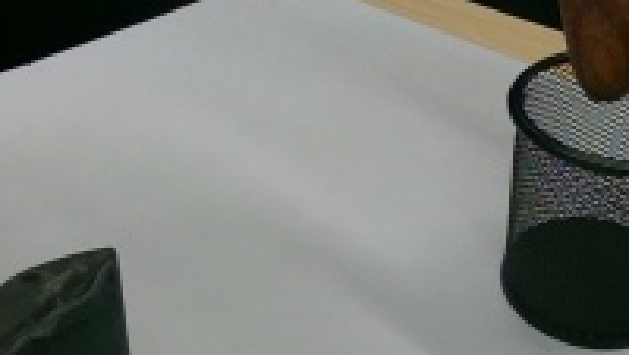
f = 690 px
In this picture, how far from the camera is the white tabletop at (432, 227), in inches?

13.9 inches

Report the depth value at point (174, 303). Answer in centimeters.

32.9 centimeters

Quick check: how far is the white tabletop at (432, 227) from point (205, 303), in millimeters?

120 millimeters

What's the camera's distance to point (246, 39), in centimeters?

55.4 centimeters

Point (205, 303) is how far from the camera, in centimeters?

32.7 centimeters

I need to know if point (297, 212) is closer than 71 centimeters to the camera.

yes

